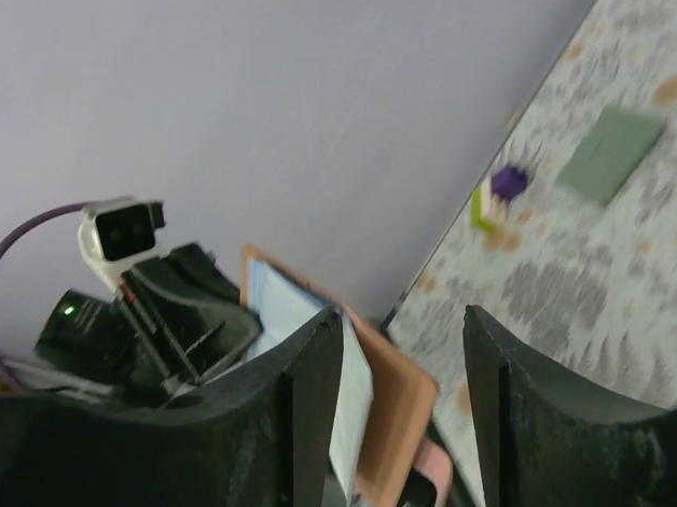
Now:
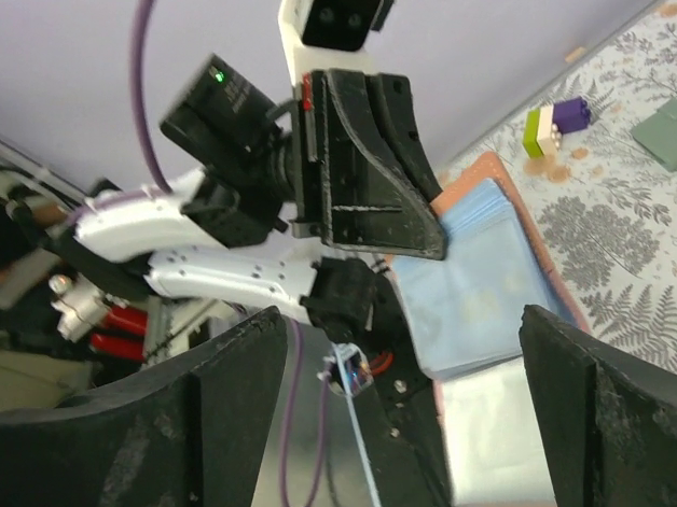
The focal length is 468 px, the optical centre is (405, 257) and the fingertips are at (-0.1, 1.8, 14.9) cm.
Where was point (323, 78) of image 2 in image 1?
[131, 274]
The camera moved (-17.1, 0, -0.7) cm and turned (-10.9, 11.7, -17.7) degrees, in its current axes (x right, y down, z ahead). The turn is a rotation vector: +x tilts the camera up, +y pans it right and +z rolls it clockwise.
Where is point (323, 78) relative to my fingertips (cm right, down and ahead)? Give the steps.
In image 1: (131, 274)
Lens distortion: small
Corrected for the turn = (131, 274) rotated by (10.9, -11.7, 17.7) degrees = (-3, 63)
Parallax in x = -3 - 323 = -326 px
Pixels from centre = -3 - 405 = -408 px
Depth = (focal length × move right - pixels from centre × move ahead) / parallax = (468 × (-17.1) - (-408) × (-0.7)) / (-326) = (-8002.8 - 285.6) / (-326) = -8288.4 / (-326) = 25.4 cm
Right of the camera = (x - centre x) × depth / focal length = (323 - 405) × 25.4 / 468 = -4.5 cm
Down from the camera = (y - centre y) × depth / focal length = (78 - 257) × 25.4 / 468 = -9.7 cm
From the fingertips = (right, down, depth) - fingertips = (-4.5, -9.7, 25.4) - (-0.1, 1.8, 14.9) = (-4.4, -11.5, 10.5) cm
Would closing now pinch that exact spot? no
